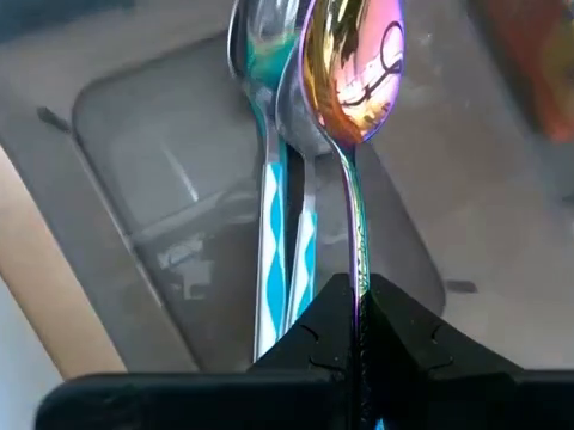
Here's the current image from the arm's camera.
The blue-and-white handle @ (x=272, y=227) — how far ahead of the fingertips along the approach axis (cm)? 4.9cm.
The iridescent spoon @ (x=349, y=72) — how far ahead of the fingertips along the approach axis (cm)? 2.0cm.
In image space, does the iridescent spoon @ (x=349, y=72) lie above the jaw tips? Yep.
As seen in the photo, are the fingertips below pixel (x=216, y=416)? Nope.
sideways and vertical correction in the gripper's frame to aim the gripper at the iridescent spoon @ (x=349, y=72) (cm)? Go 0.1cm left and 5.7cm up.
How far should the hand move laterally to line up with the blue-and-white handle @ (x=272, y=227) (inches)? About 1.1in left, I think.
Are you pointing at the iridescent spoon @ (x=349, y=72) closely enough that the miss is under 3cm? nope
